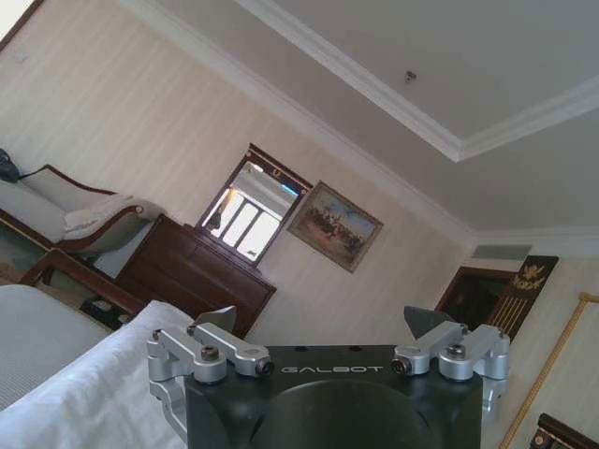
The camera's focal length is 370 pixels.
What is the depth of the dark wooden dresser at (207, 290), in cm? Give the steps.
Physical size ≈ 114.6 cm
Opposite edges: (139, 245), (254, 321)
Size in the image = √((254 - 139)² + (321 - 245)²) = 138 px
Distance from the camera = focal length · physical size / size in the image = 370 · 114.6 / 138 = 307.3 cm
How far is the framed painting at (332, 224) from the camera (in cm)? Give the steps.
Physical size ≈ 79.9 cm
Opposite edges: (303, 205), (367, 248)
Size in the image = √((367 - 303)² + (248 - 205)²) = 77 px
Distance from the camera = focal length · physical size / size in the image = 370 · 79.9 / 77 = 383.9 cm
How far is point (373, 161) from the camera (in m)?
3.811
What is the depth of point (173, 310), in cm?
164.3
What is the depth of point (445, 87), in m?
2.412
